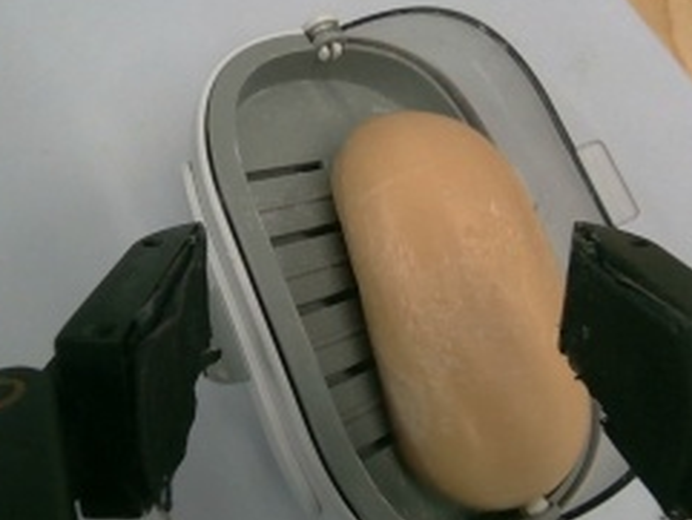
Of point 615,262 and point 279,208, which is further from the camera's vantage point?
point 279,208

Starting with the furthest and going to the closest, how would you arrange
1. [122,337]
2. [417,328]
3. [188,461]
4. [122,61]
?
[122,61] > [188,461] > [417,328] > [122,337]

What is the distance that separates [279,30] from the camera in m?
0.20

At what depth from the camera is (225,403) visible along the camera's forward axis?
0.577ft

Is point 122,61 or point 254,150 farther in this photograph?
point 122,61

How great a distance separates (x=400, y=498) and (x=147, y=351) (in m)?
0.09

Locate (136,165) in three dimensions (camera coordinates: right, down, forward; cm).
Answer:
(-6.4, -2.9, 18.8)

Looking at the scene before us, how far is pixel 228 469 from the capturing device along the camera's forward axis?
6.79 inches

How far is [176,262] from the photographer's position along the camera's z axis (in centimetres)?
8.5

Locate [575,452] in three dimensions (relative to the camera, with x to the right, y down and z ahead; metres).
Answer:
(0.050, 0.042, 0.138)

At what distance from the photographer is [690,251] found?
0.662ft

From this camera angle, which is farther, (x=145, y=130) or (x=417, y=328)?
(x=145, y=130)

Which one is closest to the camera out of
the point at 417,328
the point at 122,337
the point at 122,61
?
the point at 122,337

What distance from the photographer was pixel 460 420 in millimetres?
137

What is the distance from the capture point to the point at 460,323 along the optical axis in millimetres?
140

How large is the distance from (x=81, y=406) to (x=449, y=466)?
0.09 m

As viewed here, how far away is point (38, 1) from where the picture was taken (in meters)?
0.19

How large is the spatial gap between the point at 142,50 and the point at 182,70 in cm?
1.4

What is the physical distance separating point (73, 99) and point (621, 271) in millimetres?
169

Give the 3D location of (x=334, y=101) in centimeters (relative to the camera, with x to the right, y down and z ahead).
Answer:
(-0.3, -4.3, 16.8)

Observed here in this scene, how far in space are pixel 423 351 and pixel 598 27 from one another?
14.4cm

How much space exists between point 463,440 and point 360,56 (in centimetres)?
10.0

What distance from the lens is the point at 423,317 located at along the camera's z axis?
0.14 m
